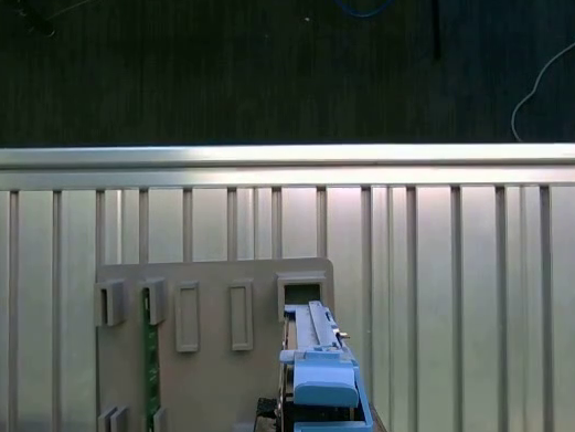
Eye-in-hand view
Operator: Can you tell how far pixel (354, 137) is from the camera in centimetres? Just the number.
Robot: 119.3
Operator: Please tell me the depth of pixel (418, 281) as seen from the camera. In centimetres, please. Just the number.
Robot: 38.2
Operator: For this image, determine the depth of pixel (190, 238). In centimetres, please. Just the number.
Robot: 38.6
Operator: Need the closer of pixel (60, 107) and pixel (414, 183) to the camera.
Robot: pixel (414, 183)
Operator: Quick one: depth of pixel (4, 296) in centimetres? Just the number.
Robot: 38.5
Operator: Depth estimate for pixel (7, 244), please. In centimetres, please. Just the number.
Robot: 38.7
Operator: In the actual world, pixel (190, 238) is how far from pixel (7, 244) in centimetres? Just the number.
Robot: 16.5
